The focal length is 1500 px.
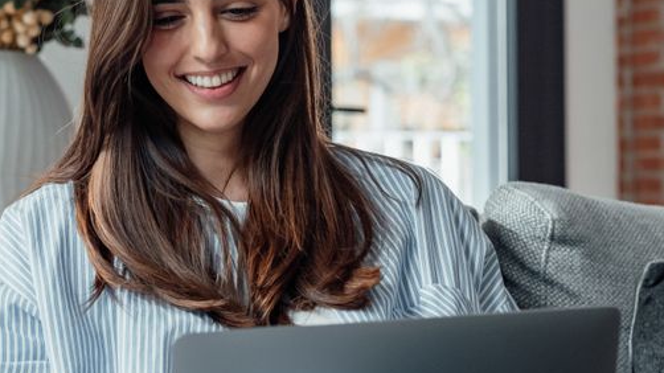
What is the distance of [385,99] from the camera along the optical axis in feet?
15.7

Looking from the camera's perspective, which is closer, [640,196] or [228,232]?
[228,232]

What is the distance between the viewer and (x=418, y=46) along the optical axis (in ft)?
15.7

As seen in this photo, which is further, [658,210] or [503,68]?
[503,68]

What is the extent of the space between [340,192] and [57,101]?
0.99m

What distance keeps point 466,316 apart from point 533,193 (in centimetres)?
77

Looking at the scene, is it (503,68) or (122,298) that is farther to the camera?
(503,68)

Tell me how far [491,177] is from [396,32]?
558 millimetres

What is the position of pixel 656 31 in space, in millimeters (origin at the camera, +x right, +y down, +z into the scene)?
(1028, -490, 4872)

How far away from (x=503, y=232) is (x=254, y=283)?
0.47 metres

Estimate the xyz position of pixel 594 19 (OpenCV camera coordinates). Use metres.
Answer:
(0.82, -0.52, 4.77)

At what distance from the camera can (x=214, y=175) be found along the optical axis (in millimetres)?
1611

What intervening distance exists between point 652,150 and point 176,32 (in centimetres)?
356

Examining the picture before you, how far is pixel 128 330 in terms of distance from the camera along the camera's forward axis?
1.42 m

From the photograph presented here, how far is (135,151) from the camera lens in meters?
1.55

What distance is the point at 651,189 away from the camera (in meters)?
4.89

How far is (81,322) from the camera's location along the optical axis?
1419 mm

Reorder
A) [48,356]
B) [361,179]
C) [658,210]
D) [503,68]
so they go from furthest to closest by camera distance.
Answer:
1. [503,68]
2. [658,210]
3. [361,179]
4. [48,356]

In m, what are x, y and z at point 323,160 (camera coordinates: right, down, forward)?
(-0.01, -0.03, 1.63)

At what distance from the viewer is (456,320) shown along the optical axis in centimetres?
111

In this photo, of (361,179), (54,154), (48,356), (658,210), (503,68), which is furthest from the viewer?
(503,68)

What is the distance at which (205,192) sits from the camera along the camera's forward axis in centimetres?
155

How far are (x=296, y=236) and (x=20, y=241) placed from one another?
0.28m
